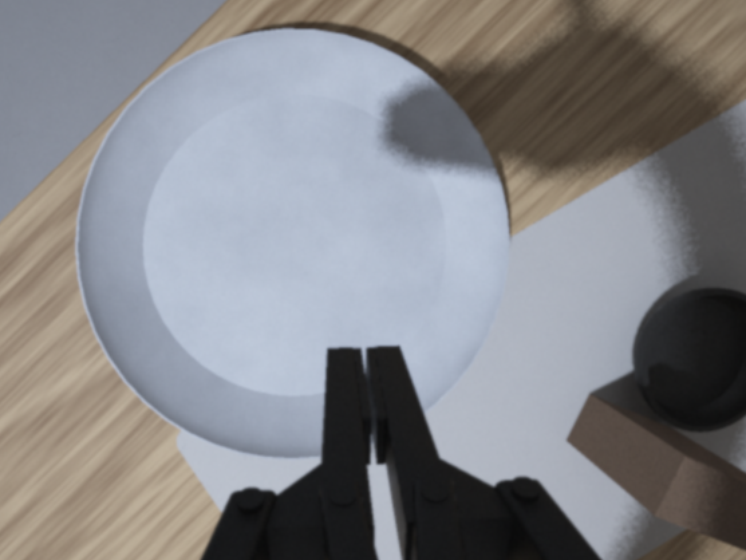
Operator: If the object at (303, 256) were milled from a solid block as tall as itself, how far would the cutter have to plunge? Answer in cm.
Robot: 3
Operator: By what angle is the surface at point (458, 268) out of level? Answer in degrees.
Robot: 35
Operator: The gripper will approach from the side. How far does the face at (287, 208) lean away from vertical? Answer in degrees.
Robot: 90
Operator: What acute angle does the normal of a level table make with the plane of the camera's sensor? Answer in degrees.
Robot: 75
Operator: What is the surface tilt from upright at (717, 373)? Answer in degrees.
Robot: 90
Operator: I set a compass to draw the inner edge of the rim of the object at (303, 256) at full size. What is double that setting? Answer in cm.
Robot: 24
